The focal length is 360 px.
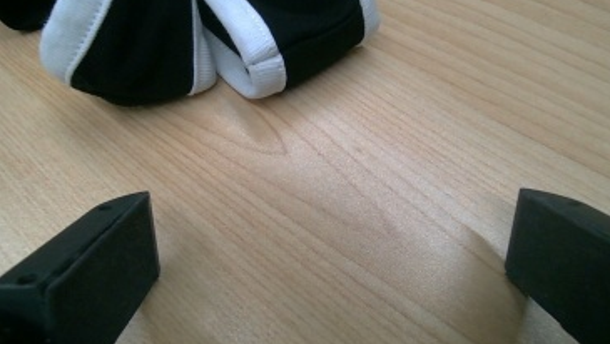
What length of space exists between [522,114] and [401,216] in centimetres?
5.7

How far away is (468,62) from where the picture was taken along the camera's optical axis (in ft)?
0.433

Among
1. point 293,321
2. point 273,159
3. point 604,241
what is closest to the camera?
point 604,241

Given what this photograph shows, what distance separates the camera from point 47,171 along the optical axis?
10.8 cm

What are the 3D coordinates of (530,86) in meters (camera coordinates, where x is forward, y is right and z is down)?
(0.127, 0.078, -0.030)

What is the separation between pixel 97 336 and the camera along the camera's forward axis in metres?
0.060

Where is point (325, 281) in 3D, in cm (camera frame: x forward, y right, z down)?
(9.5, 0.5, 2.9)

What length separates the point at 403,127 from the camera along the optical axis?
4.65 inches

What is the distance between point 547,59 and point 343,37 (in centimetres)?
7.8

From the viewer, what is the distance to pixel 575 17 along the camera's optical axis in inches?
5.68

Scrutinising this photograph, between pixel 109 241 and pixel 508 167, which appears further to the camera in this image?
pixel 508 167

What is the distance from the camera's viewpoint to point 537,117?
121 mm

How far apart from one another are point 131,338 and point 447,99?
0.118 meters

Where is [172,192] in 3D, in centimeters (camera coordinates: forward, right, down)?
(10.6, -3.9, 0.6)

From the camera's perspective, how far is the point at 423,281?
0.314 ft

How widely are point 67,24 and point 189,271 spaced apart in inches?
2.76

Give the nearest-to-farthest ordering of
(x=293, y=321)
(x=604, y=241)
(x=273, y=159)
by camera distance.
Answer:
1. (x=604, y=241)
2. (x=293, y=321)
3. (x=273, y=159)

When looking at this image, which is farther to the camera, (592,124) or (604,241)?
(592,124)

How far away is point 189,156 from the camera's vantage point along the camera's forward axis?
0.367 feet

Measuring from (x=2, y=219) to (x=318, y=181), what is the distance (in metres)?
0.091

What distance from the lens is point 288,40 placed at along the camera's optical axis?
0.346 ft

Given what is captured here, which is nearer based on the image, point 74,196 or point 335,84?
point 74,196
